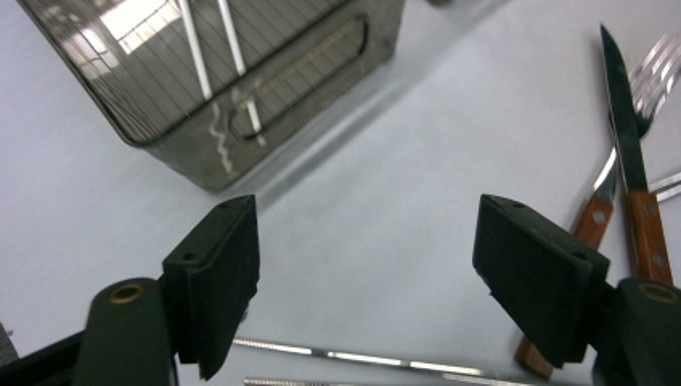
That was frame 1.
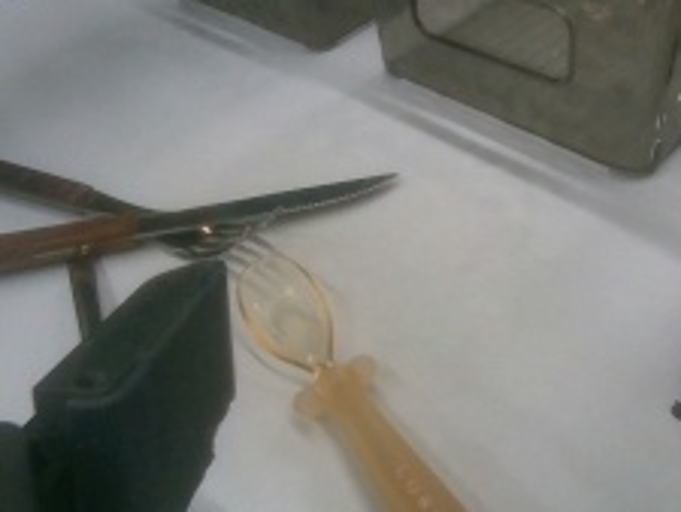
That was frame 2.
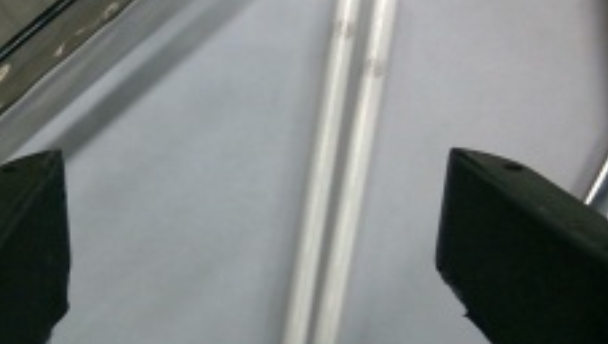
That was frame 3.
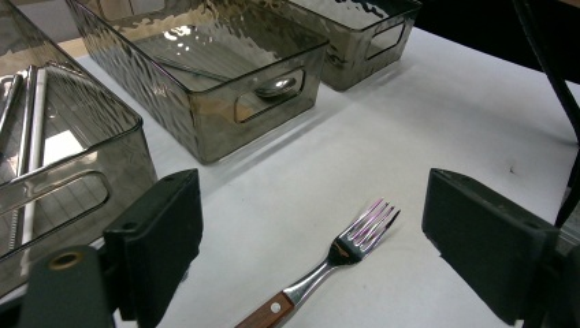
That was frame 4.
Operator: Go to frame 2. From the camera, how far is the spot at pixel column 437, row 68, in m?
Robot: 0.30
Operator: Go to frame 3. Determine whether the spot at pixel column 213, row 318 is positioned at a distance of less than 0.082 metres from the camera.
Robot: No.
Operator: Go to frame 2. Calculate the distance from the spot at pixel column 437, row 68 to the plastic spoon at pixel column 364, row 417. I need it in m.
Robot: 0.18
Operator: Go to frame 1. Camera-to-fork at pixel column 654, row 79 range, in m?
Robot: 0.21
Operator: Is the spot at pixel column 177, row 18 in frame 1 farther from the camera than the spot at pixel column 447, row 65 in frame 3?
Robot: Yes.
